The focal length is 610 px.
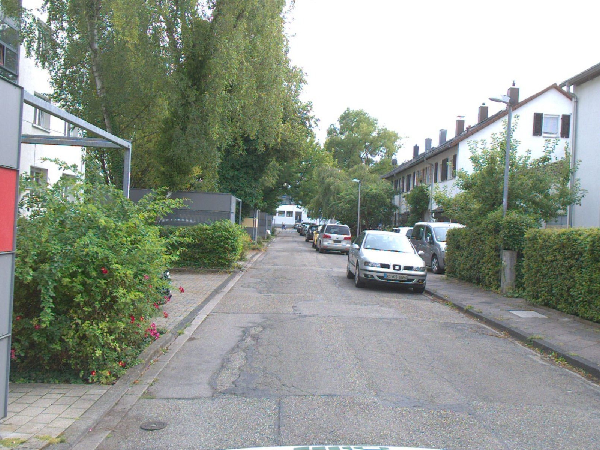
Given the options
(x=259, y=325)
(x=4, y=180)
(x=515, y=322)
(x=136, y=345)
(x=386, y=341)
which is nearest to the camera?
(x=4, y=180)

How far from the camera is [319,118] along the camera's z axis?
116 ft

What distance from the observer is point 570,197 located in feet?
54.5

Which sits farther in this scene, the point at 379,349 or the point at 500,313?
the point at 500,313

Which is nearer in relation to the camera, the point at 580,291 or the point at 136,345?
the point at 136,345

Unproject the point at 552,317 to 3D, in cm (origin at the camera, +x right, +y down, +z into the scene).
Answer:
(446, 156, 1064)

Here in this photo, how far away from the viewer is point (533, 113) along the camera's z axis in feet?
108

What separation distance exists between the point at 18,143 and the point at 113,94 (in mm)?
14787

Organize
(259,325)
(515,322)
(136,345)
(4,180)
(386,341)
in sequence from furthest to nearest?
(515,322)
(259,325)
(386,341)
(136,345)
(4,180)

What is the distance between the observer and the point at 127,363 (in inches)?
235

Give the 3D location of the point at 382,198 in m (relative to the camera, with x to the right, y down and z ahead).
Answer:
(6.26, -1.91, 45.79)

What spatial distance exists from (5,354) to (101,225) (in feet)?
7.43

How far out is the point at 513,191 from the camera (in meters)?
16.4

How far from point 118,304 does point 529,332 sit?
620 centimetres

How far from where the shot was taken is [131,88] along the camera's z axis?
19.3 metres

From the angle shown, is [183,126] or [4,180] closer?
[4,180]

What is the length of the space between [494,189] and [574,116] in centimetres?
496

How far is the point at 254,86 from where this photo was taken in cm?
1758

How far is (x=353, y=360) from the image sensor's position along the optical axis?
6799 mm

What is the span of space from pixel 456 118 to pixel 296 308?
3889 cm

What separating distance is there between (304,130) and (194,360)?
27.8m

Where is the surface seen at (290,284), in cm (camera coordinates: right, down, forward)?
(-25, 140, 1509)

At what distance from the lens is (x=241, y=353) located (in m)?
7.21
